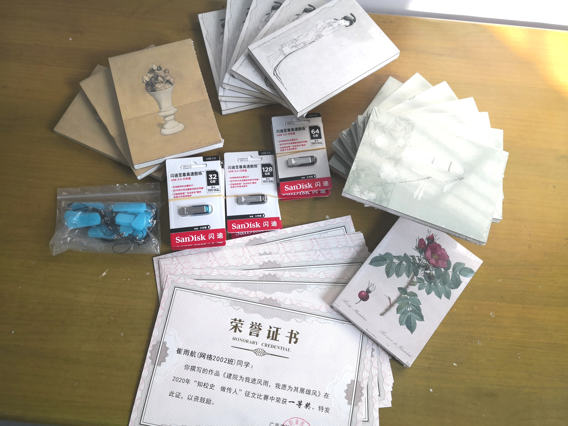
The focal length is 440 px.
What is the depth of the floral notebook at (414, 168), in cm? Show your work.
Opposite edges: (358, 149), (497, 198)
True size ~ 19.4 cm
Size in the image = sqrt((497 - 358)**2 + (198 - 149)**2) = 147 px
Depth = focal length * true size / size in the image = 440 * 19.4 / 147 = 58.1 cm
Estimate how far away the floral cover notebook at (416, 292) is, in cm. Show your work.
Opposite edges: (445, 233), (369, 336)
True size ~ 18.4 cm
Size in the image = sqrt((445 - 369)**2 + (336 - 233)**2) = 128 px
Depth = focal length * true size / size in the image = 440 * 18.4 / 128 = 63.2 cm
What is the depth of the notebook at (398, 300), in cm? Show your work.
Opposite edges: (446, 233), (369, 336)
True size ~ 18.4 cm
Size in the image = sqrt((446 - 369)**2 + (336 - 233)**2) = 129 px
Depth = focal length * true size / size in the image = 440 * 18.4 / 129 = 62.8 cm
